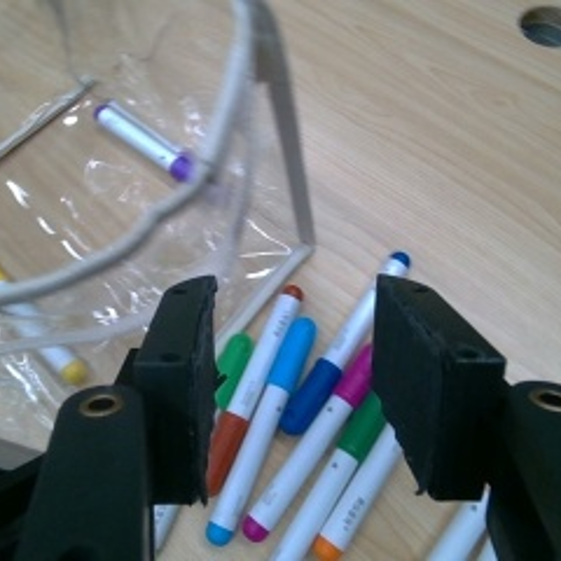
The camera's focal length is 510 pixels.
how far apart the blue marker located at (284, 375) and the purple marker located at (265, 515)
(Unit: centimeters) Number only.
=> 7.6
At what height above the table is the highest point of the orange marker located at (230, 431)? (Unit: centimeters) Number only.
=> 1.5
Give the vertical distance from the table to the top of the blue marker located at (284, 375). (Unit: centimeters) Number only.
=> 1.5
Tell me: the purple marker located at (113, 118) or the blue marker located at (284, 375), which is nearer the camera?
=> blue marker
